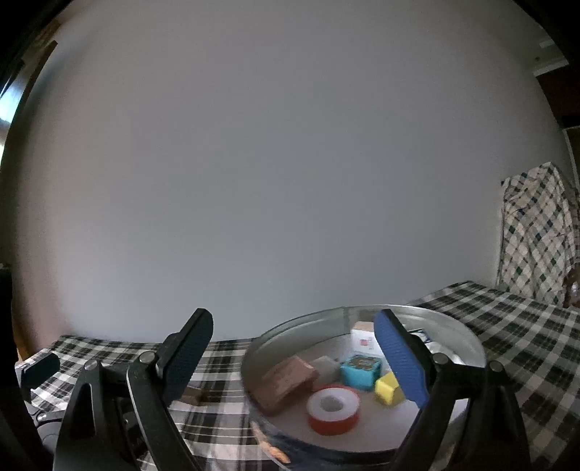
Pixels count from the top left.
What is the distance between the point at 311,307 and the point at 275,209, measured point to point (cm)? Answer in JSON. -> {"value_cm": 19.6}
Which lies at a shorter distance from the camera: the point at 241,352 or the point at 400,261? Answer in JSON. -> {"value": "point at 241,352"}
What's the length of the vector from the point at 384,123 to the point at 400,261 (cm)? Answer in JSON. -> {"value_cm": 30.3}
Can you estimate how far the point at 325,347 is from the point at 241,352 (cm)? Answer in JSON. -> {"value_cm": 14.4}
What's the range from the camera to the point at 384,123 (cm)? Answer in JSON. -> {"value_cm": 39.7}
